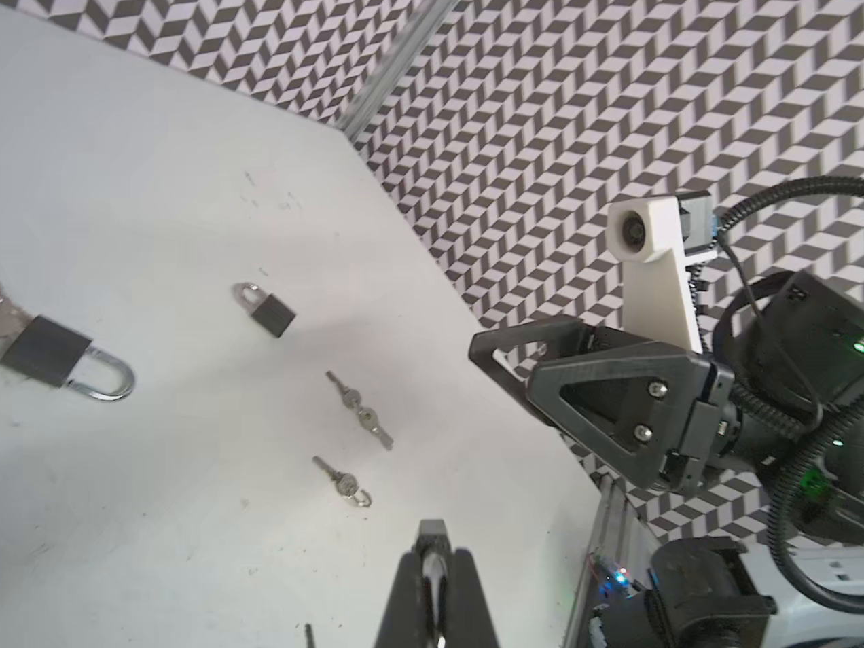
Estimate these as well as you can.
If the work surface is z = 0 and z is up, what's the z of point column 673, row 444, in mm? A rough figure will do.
211
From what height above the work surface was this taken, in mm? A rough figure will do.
260
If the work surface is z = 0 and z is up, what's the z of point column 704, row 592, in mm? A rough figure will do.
122
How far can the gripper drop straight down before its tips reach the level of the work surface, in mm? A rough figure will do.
188
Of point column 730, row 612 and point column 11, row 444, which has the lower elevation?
point column 11, row 444
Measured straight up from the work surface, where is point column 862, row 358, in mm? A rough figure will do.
297
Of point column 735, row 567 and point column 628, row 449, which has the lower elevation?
point column 735, row 567
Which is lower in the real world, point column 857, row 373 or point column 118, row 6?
point column 118, row 6
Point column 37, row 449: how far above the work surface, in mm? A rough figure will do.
0
